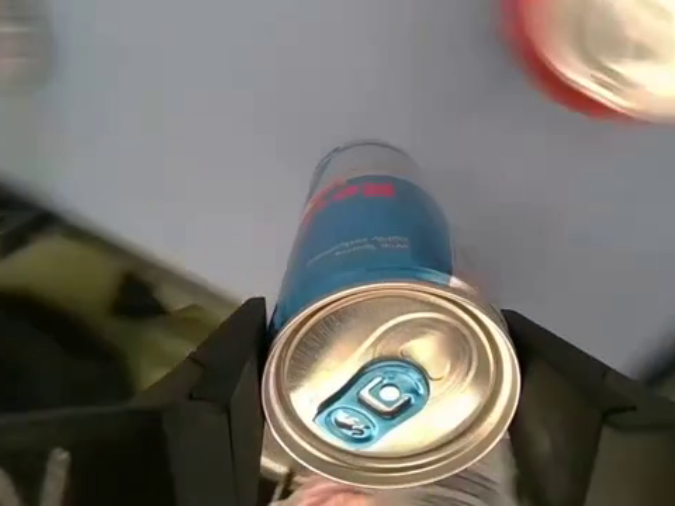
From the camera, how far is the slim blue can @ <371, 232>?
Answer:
4.0 inches
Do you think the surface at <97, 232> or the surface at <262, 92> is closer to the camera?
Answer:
the surface at <262, 92>
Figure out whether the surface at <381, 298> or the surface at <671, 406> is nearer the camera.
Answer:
the surface at <671, 406>
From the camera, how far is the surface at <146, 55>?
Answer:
10.2 inches
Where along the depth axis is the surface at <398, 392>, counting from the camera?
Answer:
3.6 inches
